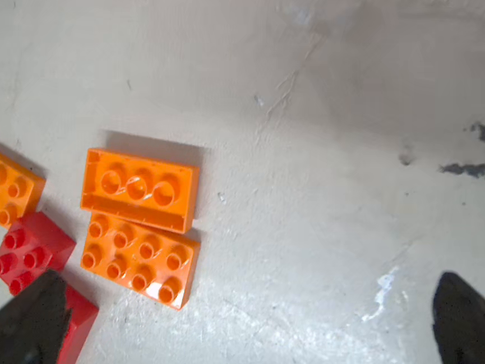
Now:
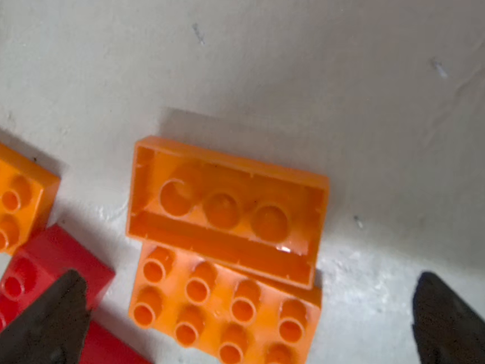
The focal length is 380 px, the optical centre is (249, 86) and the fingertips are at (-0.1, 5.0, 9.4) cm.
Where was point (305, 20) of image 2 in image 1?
[187, 76]
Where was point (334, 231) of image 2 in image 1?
[206, 203]
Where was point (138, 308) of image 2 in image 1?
[85, 256]
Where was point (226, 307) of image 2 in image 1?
[136, 250]
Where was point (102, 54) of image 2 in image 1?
[74, 100]
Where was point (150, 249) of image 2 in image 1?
[94, 216]
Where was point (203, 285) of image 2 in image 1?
[123, 237]
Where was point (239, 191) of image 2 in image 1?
[146, 177]
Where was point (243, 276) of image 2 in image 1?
[148, 231]
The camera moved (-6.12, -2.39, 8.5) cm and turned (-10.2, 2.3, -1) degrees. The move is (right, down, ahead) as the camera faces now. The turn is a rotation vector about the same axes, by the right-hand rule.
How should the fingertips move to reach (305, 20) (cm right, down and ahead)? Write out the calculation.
Match in image 1: (187, 76)
Lens distortion: small
Without the rotation = (187, 76) rotated by (10.2, -2.3, 1) degrees = (170, 6)
Parallax in x = 170 - 305 = -135 px
Pixels from centre = 170 - 249 = -79 px
Depth = (focal length * move right - pixels from centre * move ahead) / parallax = (380 * (-6.12) - (-79) * 8.5) / (-135) = (-2325.6 - (-671.5)) / (-135) = -1654.1 / (-135) = 12.3 cm
Right of the camera = (x - centre x) * depth / focal length = (305 - 249) * 12.3 / 380 = 1.8 cm
Down from the camera = (y - centre y) * depth / focal length = (20 - 86) * 12.3 / 380 = -2.1 cm
Offset = (right, down, depth) - fingertips = (1.8, -2.1, 12.3) - (-0.1, 5.0, 9.4) = (1.9, -7.1, 2.9) cm
Would closing now pinch that exact spot? no
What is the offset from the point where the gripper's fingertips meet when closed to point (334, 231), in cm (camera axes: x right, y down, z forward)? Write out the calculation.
Match in image 1: (206, 203)
Lens distortion: small
Without the rotation = (206, 203) rotated by (10.2, -2.3, 1) degrees = (191, 132)
Parallax in x = 191 - 334 = -143 px
Pixels from centre = 191 - 249 = -58 px
Depth = (focal length * move right - pixels from centre * move ahead) / parallax = (380 * (-6.12) - (-58) * 8.5) / (-143) = (-2325.6 - (-493)) / (-143) = -1832.6 / (-143) = 12.8 cm
Right of the camera ≈ 2.9 cm
Down from the camera ≈ 4.6 cm
Offset = (right, down, depth) - fingertips = (2.9, 4.6, 12.8) - (-0.1, 5.0, 9.4) = (3.0, -0.4, 3.4) cm
Would closing now pinch that exact spot? no
